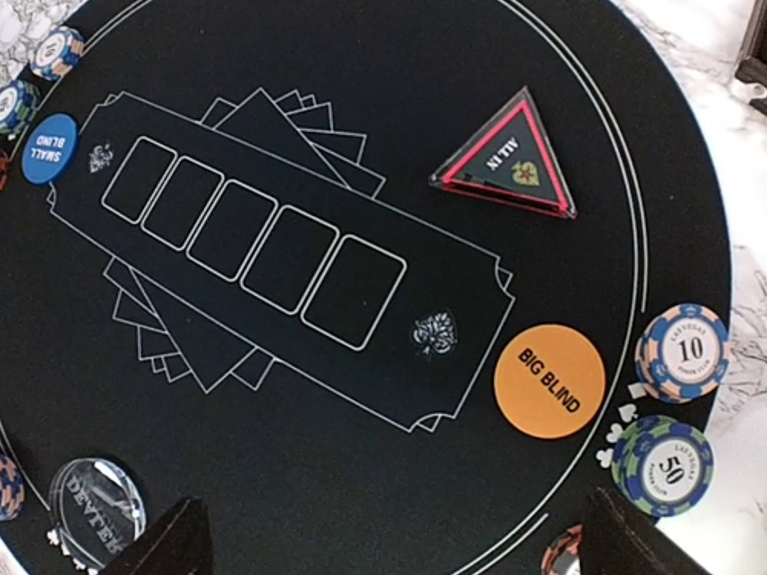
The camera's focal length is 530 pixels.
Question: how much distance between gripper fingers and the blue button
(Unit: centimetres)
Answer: Roughly 31.6 centimeters.

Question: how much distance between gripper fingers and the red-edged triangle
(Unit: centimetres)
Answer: Roughly 18.3 centimeters.

